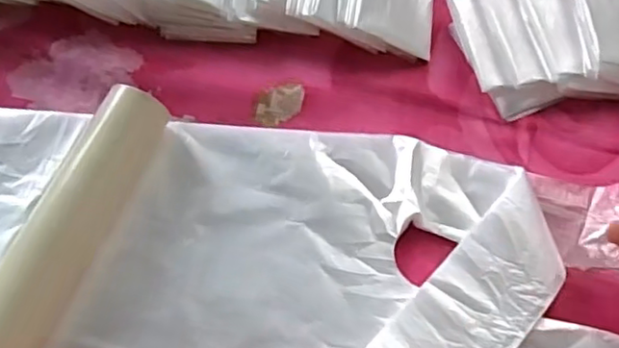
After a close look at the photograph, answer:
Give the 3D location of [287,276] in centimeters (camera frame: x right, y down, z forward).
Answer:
(-1.2, 6.0, 39.2)

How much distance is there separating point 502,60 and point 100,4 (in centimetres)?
27.4

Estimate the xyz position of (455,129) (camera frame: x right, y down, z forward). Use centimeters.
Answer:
(9.9, -3.0, 42.6)

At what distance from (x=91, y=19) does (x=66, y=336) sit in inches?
8.59

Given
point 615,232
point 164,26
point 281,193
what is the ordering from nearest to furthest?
point 615,232, point 281,193, point 164,26

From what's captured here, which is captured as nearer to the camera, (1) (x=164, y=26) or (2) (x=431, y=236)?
(2) (x=431, y=236)

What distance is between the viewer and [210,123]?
42.3 cm

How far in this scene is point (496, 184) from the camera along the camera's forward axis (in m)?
0.399

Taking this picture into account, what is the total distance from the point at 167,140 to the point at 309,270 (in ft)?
0.402

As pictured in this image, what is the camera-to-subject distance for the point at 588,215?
1.302 ft

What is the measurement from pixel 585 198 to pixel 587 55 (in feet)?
0.321

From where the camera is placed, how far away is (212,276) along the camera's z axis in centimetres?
39.2

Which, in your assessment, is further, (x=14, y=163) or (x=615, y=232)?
(x=14, y=163)

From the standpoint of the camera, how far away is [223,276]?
392mm

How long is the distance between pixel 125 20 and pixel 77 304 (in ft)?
0.638

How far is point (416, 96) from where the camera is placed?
1.430 ft

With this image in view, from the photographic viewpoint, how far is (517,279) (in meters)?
0.371

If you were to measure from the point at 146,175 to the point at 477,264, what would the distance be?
20.8cm

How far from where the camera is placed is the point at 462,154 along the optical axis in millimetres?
411

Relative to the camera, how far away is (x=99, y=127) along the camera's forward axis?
0.392 m

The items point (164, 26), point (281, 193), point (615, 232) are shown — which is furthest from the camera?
point (164, 26)

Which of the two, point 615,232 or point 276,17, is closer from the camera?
point 615,232

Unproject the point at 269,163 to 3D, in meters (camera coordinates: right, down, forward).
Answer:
(-0.025, -0.007, 0.418)
